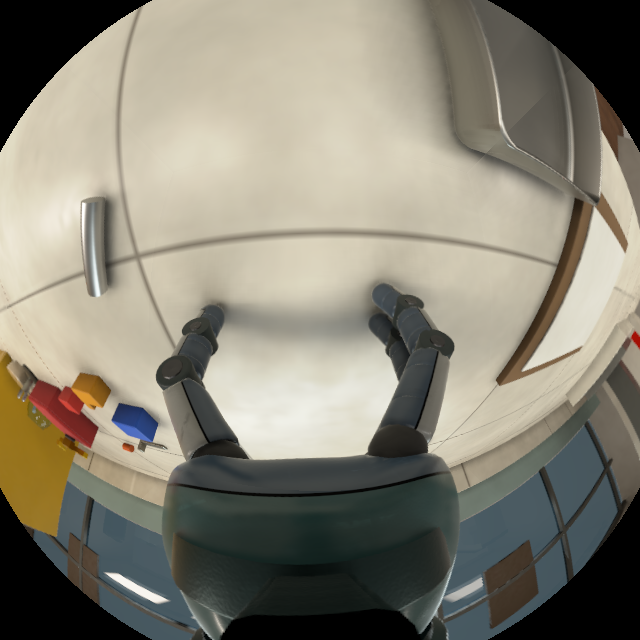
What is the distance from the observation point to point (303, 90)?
0.180 feet

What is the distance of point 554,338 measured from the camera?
15.3 centimetres

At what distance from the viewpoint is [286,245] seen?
10.0cm

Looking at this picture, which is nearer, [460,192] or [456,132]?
[456,132]

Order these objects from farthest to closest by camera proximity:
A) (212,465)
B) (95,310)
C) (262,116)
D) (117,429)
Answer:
(117,429)
(95,310)
(262,116)
(212,465)

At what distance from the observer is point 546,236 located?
0.316 feet

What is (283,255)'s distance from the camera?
0.103m

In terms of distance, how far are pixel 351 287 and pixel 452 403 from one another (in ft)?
0.715

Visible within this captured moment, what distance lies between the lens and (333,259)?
0.106 m

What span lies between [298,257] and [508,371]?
0.264 metres

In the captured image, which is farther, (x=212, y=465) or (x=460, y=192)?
(x=460, y=192)

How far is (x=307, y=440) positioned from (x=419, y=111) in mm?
306

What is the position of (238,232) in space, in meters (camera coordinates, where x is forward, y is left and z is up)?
(0.093, 0.039, 0.042)

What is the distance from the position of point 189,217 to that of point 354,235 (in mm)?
82

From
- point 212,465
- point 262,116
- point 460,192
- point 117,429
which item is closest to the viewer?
point 212,465

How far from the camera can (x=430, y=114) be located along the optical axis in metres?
0.060

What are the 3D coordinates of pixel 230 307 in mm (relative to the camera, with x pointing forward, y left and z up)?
(118, 51, 7)

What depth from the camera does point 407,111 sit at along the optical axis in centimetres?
6.1

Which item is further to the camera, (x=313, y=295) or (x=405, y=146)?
(x=313, y=295)

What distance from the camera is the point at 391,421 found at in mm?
51

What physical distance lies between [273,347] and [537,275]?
226 millimetres

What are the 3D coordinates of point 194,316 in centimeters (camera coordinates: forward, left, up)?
(11.9, 7.7, 0.2)

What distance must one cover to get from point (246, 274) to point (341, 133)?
83mm
